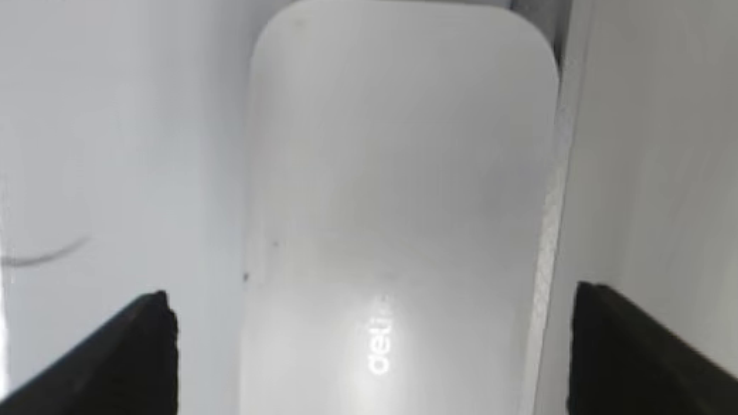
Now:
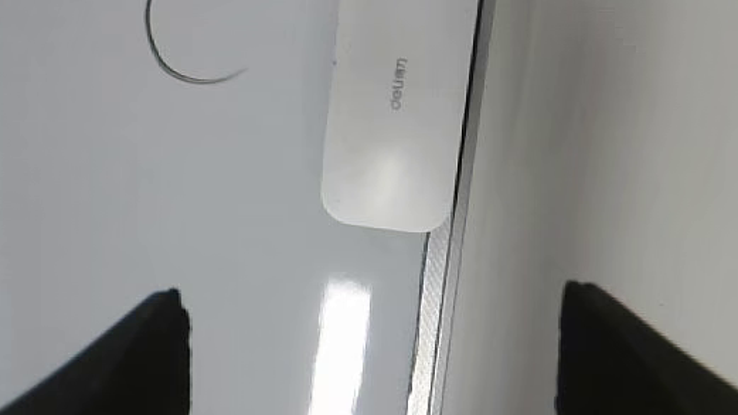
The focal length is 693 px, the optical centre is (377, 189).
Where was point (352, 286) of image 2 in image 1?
out of view
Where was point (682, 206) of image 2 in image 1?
out of view
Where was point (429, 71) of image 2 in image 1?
[446, 296]
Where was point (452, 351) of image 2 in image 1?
out of view
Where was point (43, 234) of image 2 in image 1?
out of view
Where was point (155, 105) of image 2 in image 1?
out of view
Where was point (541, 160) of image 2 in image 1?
hidden
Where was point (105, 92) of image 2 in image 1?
out of view
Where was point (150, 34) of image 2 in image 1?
out of view
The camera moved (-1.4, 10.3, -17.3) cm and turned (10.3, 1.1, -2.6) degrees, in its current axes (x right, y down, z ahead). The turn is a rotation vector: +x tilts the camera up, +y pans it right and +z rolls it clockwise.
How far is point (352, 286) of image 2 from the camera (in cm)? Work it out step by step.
Match in image 1: out of view, so can't triangulate
Estimated depth ≈ 34.9 cm
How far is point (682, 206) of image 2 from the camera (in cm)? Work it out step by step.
Match in image 1: out of view, so can't triangulate
Estimated depth ≈ 34.3 cm
